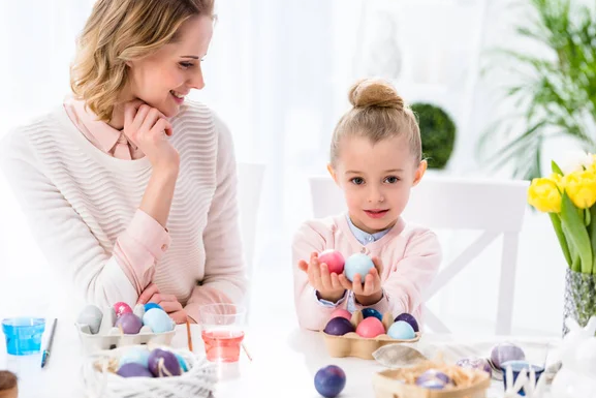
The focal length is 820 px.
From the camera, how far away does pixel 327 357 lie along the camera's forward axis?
60.9 inches

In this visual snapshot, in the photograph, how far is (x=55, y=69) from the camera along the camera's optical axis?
12.4 feet

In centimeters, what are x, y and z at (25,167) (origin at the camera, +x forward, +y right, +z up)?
(198, -66, 7)

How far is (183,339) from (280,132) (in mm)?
3240

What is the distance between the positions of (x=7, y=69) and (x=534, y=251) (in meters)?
3.10

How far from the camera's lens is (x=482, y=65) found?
4.82 metres

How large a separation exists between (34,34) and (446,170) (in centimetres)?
229

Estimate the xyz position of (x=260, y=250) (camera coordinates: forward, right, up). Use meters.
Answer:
(4.89, -0.22, -0.31)

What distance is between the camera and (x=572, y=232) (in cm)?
148

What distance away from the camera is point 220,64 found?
4466 millimetres

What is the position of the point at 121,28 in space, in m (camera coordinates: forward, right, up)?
(1.92, -0.41, 0.40)

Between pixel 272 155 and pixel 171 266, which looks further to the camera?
pixel 272 155

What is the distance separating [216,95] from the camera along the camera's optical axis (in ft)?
14.5

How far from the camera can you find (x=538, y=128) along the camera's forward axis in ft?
14.5

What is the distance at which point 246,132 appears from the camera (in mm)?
4646

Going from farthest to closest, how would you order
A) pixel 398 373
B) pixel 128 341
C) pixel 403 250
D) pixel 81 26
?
pixel 81 26
pixel 403 250
pixel 128 341
pixel 398 373

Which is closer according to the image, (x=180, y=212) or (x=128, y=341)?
(x=128, y=341)

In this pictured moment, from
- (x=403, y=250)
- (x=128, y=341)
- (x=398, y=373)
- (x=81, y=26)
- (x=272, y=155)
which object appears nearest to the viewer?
(x=398, y=373)

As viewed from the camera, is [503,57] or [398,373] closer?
[398,373]

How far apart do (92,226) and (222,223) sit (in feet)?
1.21

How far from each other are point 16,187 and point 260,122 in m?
2.84

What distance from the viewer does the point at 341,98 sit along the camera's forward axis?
195 inches

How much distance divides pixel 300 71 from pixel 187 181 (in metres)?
2.81
